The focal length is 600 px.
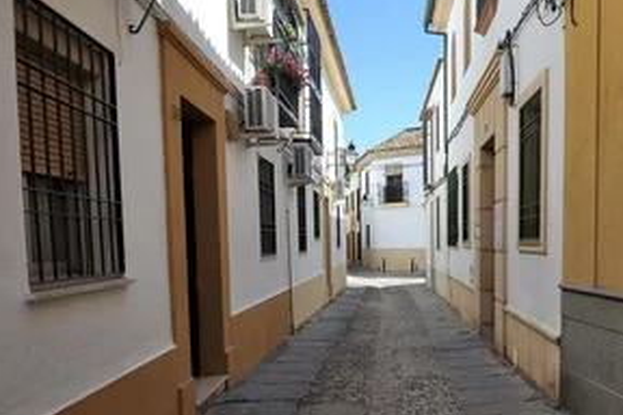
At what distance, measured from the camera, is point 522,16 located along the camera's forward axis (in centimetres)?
667

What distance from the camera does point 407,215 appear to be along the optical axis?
99.2ft

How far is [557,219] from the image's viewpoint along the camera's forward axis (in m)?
5.31

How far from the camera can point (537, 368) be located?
5.68m

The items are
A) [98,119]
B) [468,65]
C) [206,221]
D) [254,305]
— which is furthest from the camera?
[468,65]

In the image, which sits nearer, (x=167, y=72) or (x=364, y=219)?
(x=167, y=72)

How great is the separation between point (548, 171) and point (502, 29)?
118 inches

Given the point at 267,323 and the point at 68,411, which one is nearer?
the point at 68,411

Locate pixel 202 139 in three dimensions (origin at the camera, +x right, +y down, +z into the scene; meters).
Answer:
(-1.02, -0.62, 6.19)

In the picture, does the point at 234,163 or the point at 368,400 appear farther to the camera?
the point at 234,163

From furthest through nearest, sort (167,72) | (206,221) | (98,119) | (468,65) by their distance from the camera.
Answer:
1. (468,65)
2. (206,221)
3. (167,72)
4. (98,119)

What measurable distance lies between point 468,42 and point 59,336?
966 cm

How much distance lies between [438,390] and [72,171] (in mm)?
4032

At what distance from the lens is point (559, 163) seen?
527 centimetres

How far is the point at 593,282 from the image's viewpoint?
14.3ft

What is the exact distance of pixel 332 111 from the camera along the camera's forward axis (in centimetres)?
1785

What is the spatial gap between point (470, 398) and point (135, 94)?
12.7ft

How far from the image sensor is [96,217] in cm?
383

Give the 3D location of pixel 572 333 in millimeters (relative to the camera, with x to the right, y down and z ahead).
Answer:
(2197, 1056, 4706)

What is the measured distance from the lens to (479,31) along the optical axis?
370 inches

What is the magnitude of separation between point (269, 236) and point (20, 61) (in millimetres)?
5538

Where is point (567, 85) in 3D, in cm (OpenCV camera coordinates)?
(219, -103, 504)

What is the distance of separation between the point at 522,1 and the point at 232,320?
4.76 metres
